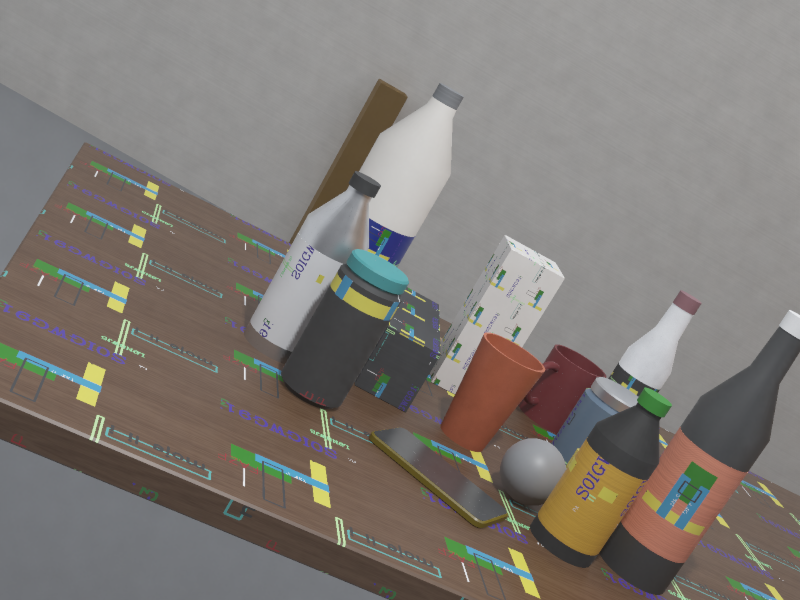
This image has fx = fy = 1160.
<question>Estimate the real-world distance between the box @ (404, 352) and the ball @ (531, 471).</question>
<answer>About 18.5 cm</answer>
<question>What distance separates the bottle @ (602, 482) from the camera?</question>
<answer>About 106.6 cm</answer>
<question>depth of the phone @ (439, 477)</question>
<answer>About 108.7 cm</answer>
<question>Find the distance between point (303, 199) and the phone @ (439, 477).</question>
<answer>About 358.7 cm</answer>
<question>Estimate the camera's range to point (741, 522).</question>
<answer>About 152.5 cm</answer>
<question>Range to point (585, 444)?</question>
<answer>About 108.9 cm</answer>
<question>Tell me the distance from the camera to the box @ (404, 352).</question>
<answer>About 120.6 cm</answer>
